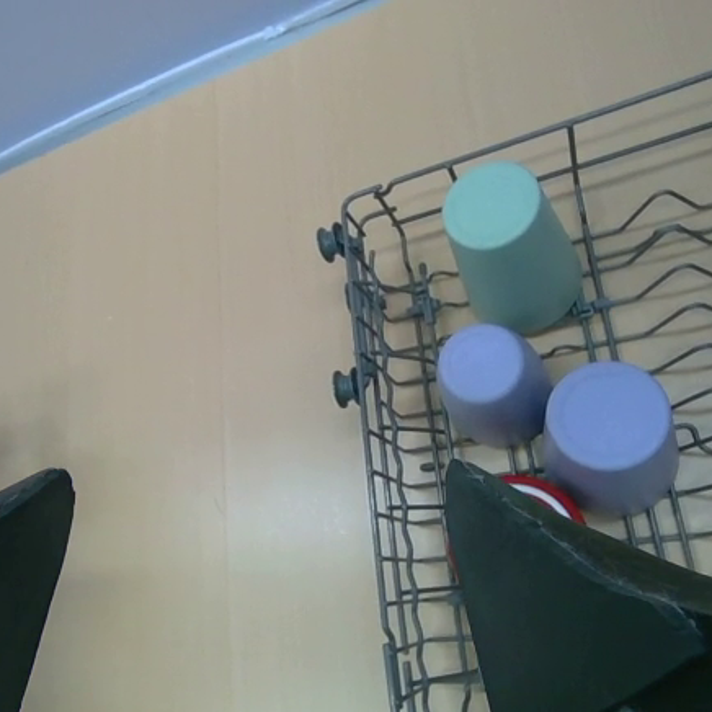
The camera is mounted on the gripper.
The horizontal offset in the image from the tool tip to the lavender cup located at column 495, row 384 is 0.137 metres right.
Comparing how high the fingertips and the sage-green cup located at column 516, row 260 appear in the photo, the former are lower.
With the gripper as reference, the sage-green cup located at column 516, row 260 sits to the right.
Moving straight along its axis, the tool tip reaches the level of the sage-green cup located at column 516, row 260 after 0.242 metres.
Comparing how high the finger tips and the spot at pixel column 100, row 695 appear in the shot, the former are higher.
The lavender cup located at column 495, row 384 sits 0.391 metres from the camera.
